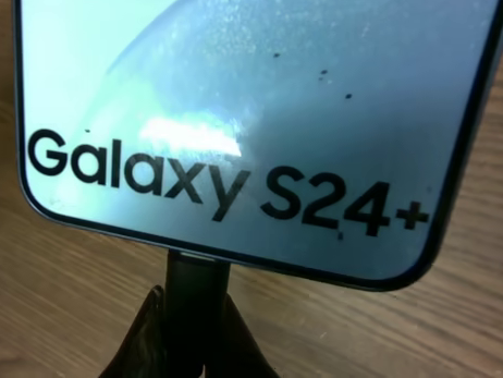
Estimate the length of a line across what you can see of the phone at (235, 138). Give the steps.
Actual size: about 7.3 cm
Edge pixels: (17, 138), (473, 138)
Size in pixels = 473 - 17 = 456 px
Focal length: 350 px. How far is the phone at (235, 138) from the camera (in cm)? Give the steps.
Distance = focal length * actual size / size in pixels = 350 * 7.3 / 456 = 5.6 cm
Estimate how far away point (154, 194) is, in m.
0.062
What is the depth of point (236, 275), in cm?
21.8
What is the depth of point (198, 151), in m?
0.058
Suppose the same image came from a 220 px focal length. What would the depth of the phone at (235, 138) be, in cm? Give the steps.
Distance = focal length * actual size / size in pixels = 220 * 7.3 / 456 = 3.5 cm
